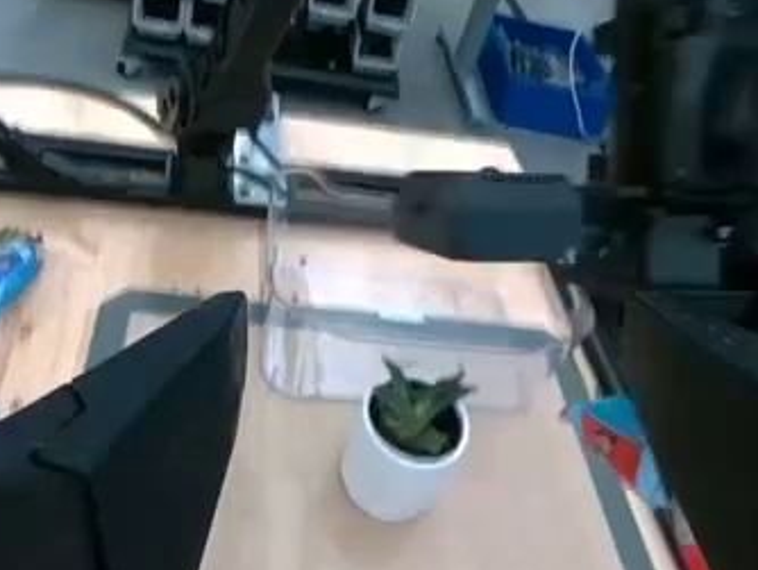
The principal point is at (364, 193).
Give me the position of the small potted plant, taking the gripper's closed fingertip point as the reference, in centimeters along the camera axes (x right, y down, z forward).
(2.0, 13.7, 37.7)
